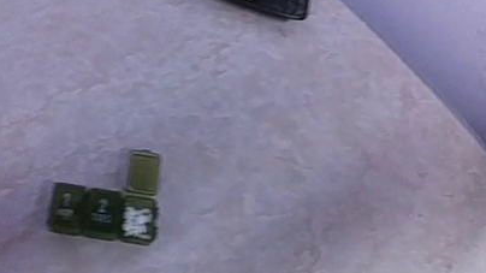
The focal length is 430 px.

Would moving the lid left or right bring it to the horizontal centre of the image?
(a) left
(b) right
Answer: b
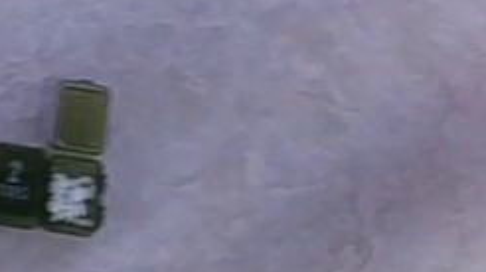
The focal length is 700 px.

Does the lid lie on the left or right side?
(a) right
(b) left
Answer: b
